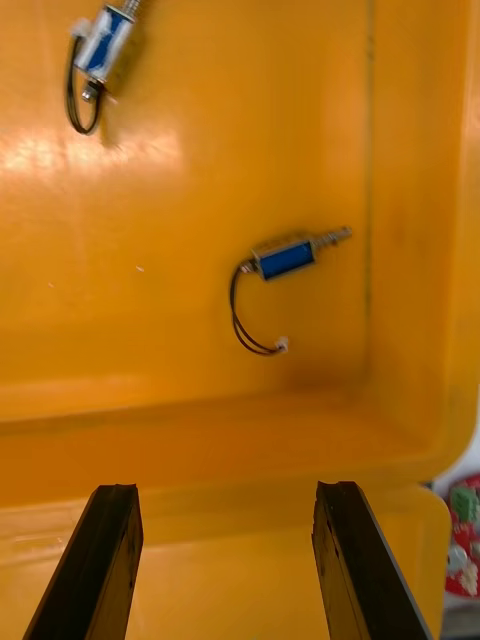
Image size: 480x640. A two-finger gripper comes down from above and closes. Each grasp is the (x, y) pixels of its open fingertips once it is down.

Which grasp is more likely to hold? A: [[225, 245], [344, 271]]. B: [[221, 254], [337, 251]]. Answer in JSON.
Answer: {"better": "B", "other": "blocked"}

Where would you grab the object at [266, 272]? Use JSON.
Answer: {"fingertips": [[273, 221], [289, 291]]}

